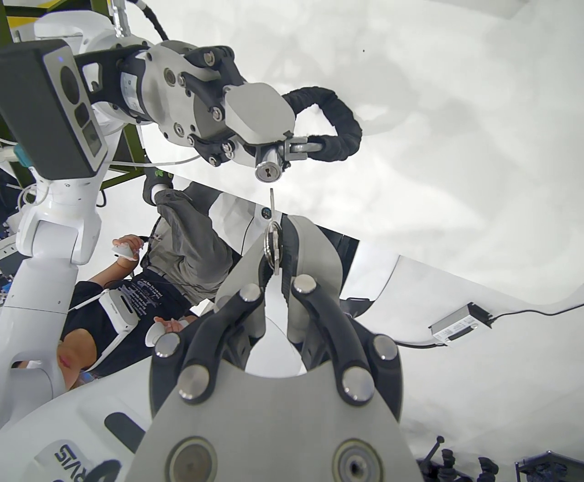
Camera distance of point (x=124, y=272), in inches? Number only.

33.8

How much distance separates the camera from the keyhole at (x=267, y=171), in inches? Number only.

6.5

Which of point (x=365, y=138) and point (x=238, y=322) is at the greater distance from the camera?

point (x=365, y=138)

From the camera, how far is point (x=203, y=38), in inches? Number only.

15.2

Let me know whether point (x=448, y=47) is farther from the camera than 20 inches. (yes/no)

No

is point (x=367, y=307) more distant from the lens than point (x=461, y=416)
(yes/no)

No

